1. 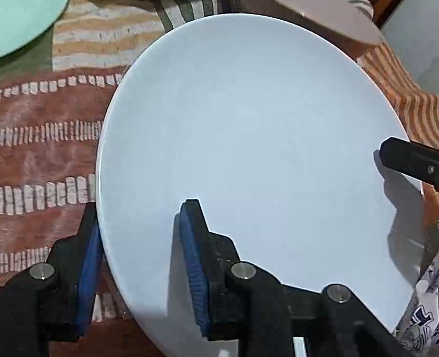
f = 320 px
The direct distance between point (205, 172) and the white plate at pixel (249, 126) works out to 0.039 m.
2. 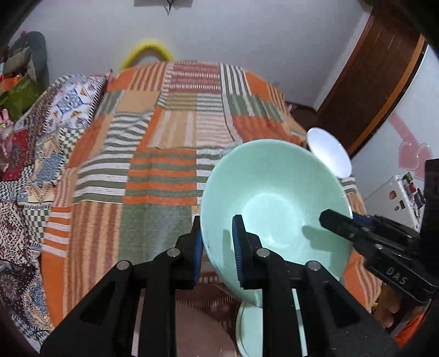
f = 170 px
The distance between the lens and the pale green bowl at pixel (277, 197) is 0.166 m.
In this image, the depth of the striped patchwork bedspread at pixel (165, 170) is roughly 0.266 m.
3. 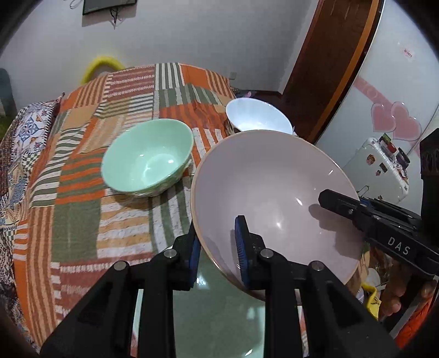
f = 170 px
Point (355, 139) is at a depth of 0.911 m.
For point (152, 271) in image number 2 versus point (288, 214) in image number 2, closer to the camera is point (152, 271) in image number 2.
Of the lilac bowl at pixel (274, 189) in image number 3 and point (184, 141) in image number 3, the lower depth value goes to the lilac bowl at pixel (274, 189) in image number 3.
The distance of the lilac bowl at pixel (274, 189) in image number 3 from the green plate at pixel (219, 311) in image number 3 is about 0.153 m.
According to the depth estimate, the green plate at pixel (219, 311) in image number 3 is 0.150 m from the camera.
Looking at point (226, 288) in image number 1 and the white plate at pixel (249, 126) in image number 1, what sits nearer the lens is point (226, 288) in image number 1.
